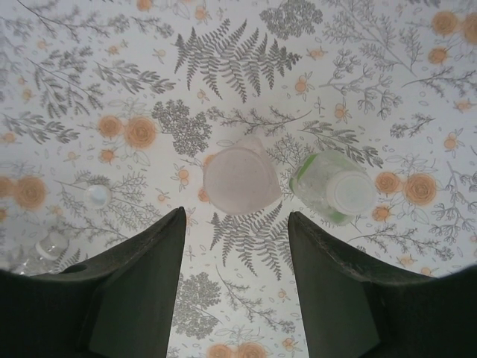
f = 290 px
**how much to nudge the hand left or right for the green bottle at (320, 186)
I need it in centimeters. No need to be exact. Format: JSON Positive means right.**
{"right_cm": 7}

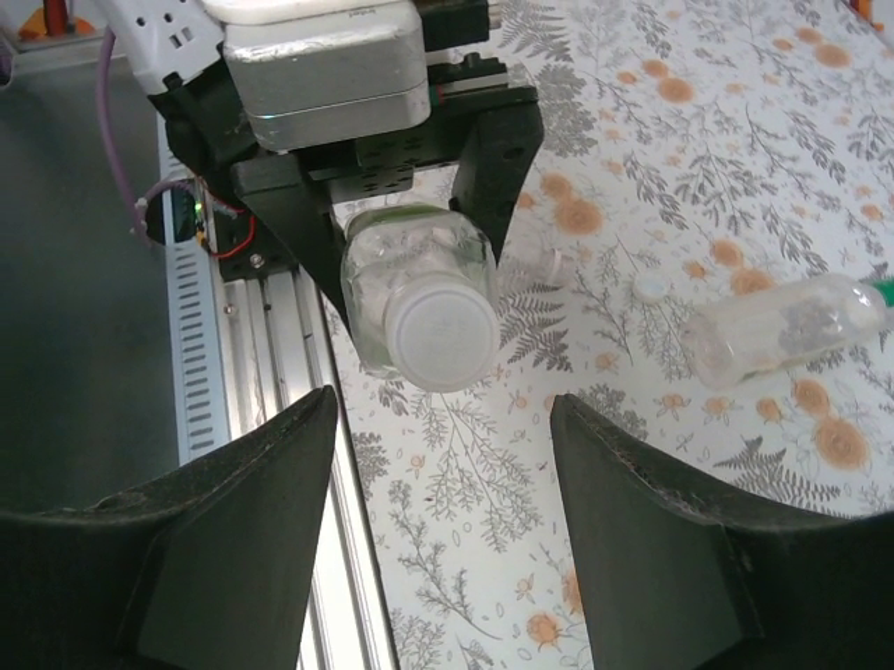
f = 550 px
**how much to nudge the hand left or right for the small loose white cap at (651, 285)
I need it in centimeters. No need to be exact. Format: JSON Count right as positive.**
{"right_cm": 18}

